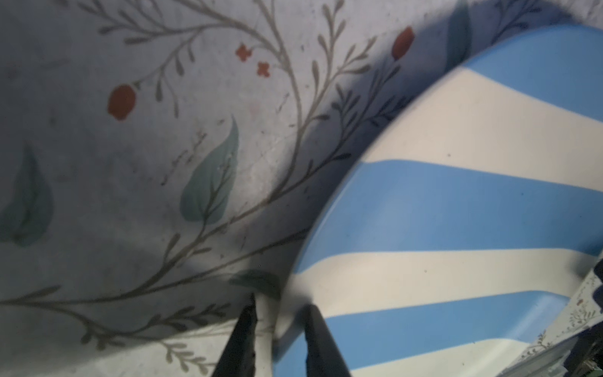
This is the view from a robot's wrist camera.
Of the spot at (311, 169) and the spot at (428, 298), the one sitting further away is the spot at (428, 298).
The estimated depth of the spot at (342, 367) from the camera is 7.0 centimeters.
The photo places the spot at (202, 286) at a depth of 8.9 centimeters.
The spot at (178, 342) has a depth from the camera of 9.5 centimeters.
